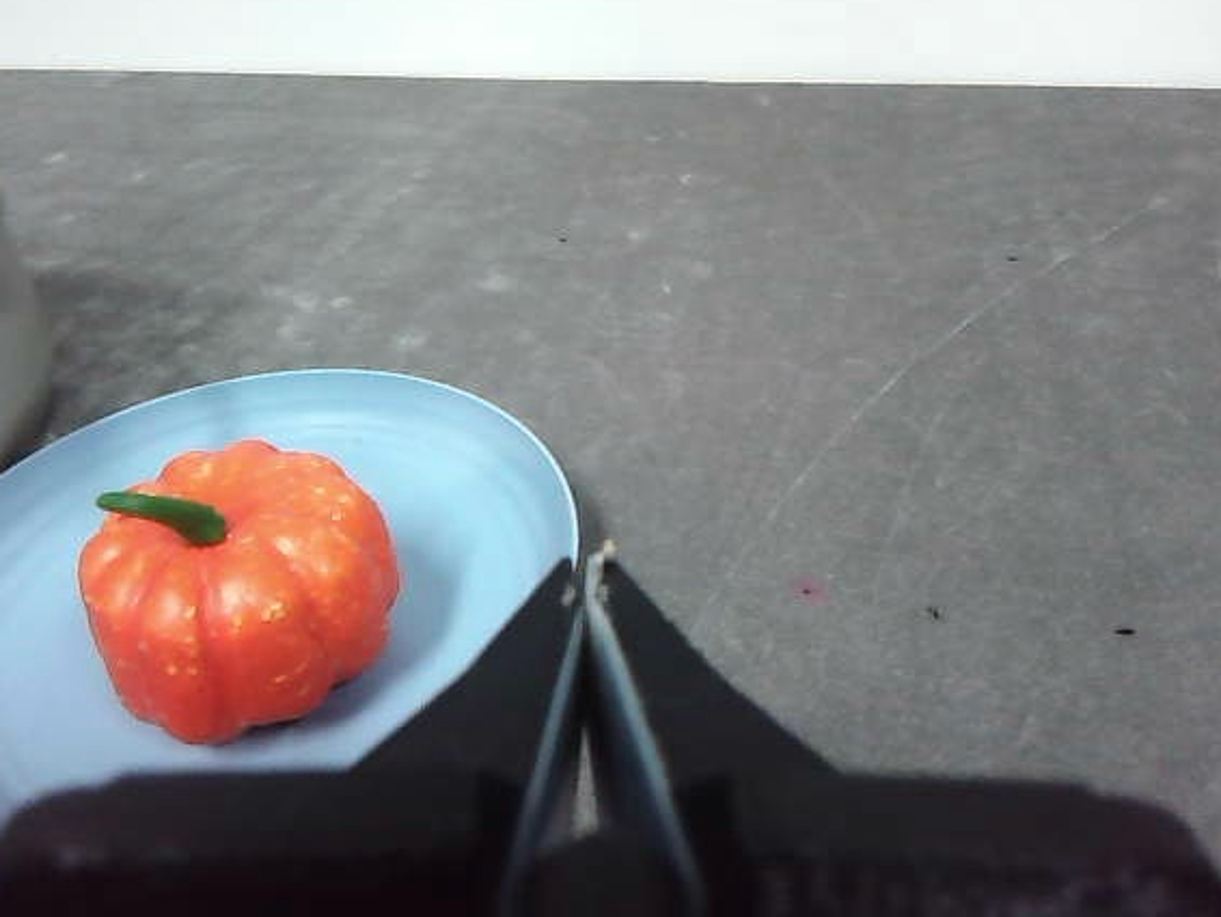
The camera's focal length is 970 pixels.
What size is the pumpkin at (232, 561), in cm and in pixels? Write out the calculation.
Real size ≈ 7.9 cm
Opposite edges: (195, 451), (288, 721)
Size in pixels = √((288 - 195)² + (721 - 451)²) = 286 px
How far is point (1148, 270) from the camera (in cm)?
45.3
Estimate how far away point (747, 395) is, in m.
0.387
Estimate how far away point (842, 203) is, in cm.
53.4
